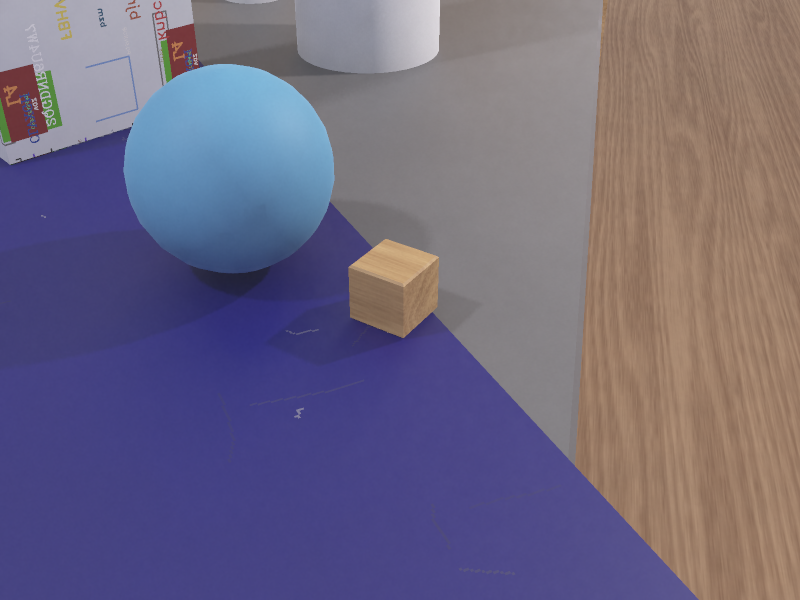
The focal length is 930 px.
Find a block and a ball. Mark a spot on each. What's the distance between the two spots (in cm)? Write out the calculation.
Block: at (393, 287), depth ≈ 27.3 cm
Ball: at (229, 168), depth ≈ 26.9 cm
Difference in the image plane ≈ 5.9 cm
Depth difference = 27.3 - 26.9 = 0.4 cm
Distance = √(difference in the image plane² + depth difference²) = √(5.9² + 0.4²) = 5.9 cm
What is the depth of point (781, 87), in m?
2.320
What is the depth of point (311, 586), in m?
0.206
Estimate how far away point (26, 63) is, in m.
0.365
